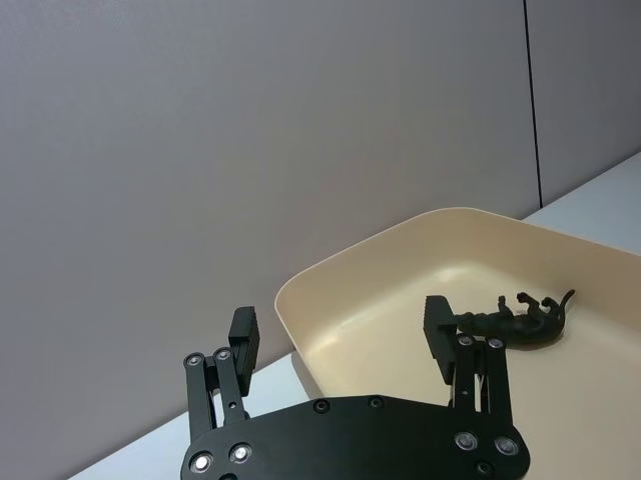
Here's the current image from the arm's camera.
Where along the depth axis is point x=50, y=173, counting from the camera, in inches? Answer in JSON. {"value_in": 11.3}
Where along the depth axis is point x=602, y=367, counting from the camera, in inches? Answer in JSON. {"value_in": 11.9}
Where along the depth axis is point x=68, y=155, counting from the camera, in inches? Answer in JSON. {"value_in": 11.4}
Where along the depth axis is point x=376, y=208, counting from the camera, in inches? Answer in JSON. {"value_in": 16.8}
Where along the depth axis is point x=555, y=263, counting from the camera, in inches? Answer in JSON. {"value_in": 13.9}
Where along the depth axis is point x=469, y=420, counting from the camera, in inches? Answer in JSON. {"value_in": 4.5}
